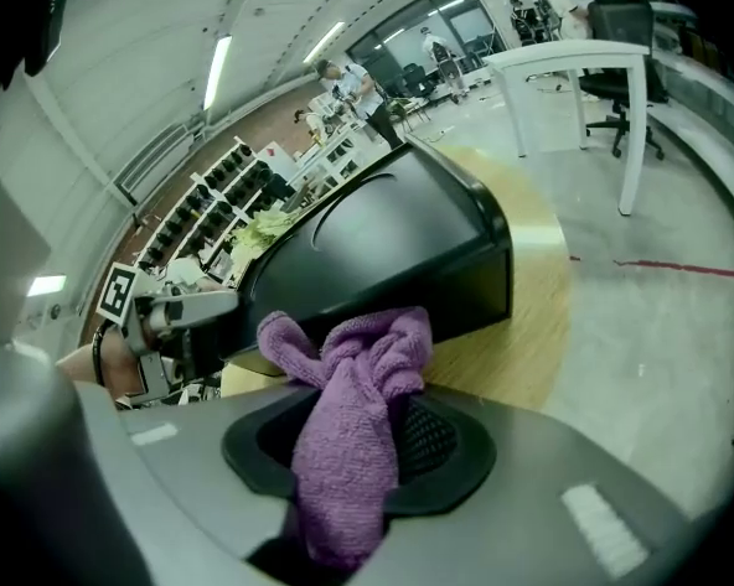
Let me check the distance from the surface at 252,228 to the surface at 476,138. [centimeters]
Just about 235.8 centimeters.
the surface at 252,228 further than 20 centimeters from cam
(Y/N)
Y
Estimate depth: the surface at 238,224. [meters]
The surface at 238,224 sits about 2.553 meters away.
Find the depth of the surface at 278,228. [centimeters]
That's 37.7 centimeters.
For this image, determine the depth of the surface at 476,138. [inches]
Around 57.7 inches.
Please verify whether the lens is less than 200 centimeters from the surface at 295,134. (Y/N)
N
